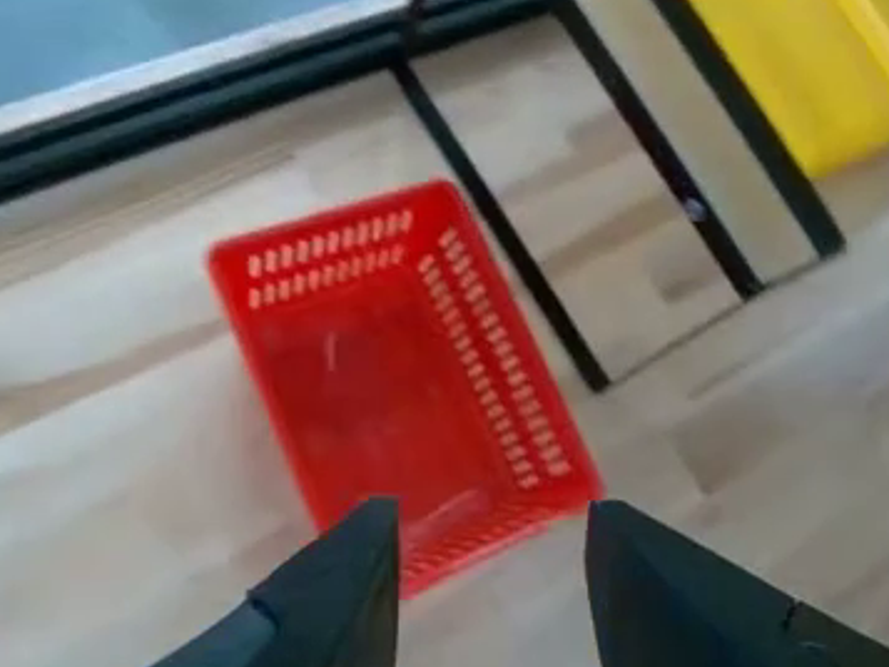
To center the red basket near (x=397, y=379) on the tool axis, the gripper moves 29 mm to the left and 65 mm down.
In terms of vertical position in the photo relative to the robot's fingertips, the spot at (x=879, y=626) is further down.
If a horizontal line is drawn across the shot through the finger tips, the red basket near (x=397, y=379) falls above it.
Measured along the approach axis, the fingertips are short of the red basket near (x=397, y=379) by 261 mm.
